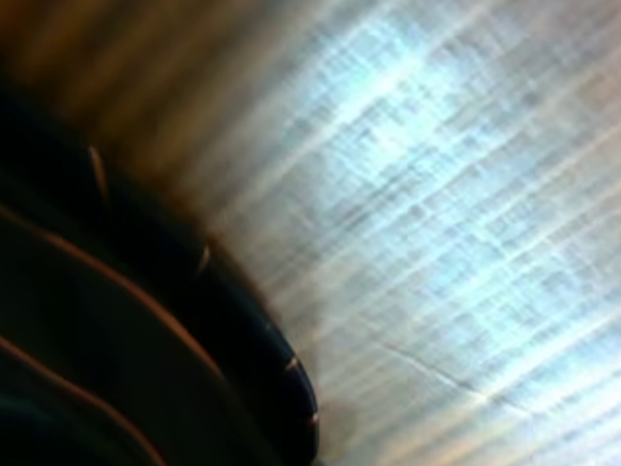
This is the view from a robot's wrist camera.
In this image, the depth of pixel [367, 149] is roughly 6 cm.
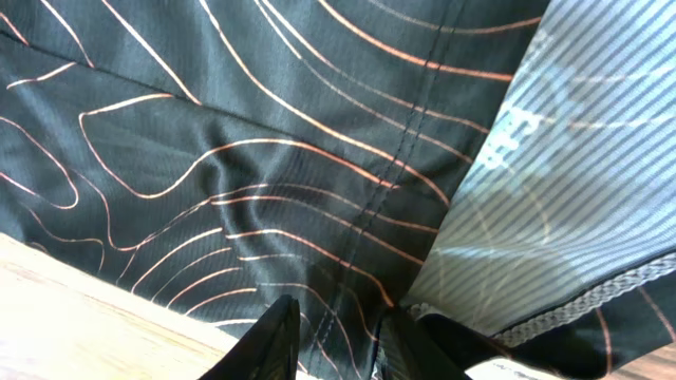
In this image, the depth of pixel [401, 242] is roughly 10 cm.
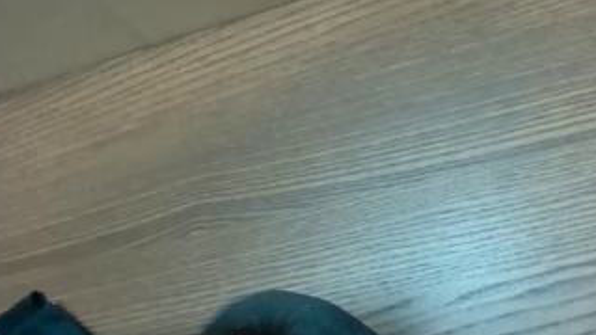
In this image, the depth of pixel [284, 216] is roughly 45 cm.
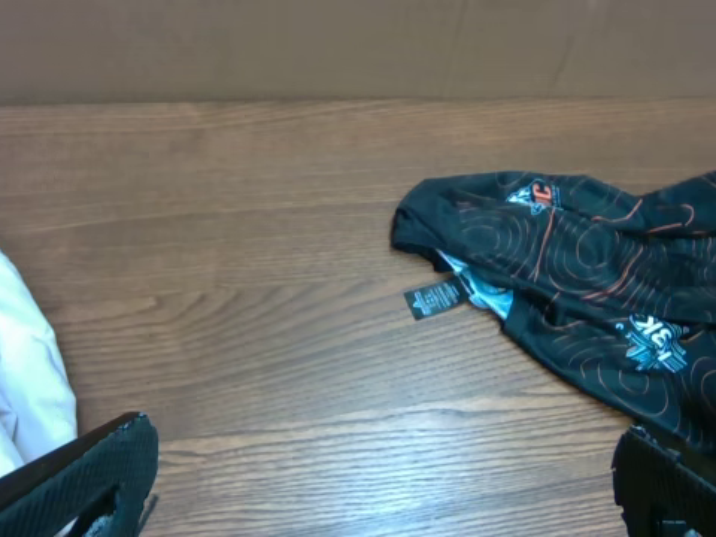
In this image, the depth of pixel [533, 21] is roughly 53 cm.
